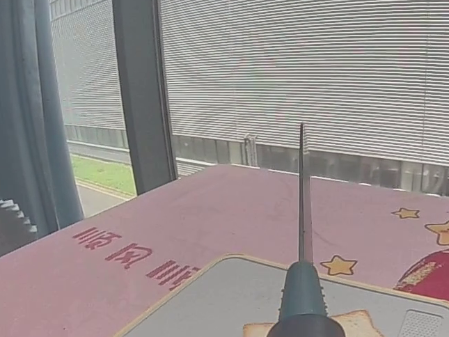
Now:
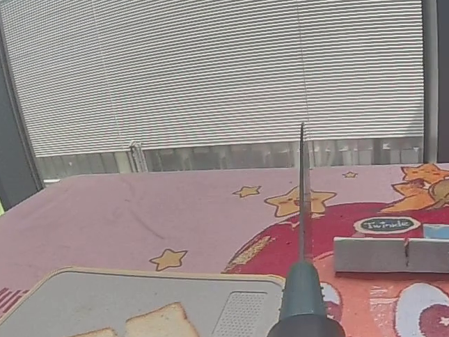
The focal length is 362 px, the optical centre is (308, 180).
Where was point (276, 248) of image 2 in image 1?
[443, 275]
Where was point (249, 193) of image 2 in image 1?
[408, 215]
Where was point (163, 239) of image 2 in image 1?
[331, 244]
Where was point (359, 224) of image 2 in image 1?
out of view
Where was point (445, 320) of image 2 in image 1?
out of view
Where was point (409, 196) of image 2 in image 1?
out of view
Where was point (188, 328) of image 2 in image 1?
out of view
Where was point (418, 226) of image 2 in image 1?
out of view
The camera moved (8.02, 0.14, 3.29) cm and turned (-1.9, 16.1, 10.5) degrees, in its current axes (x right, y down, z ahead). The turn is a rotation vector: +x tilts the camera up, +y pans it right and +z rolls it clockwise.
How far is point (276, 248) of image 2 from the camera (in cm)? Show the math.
In image 1: (443, 275)
Lens distortion: too large to triangulate
Depth: about 34.6 cm
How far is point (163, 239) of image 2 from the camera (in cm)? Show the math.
In image 1: (331, 244)
Lens distortion: too large to triangulate
Depth: about 38.0 cm
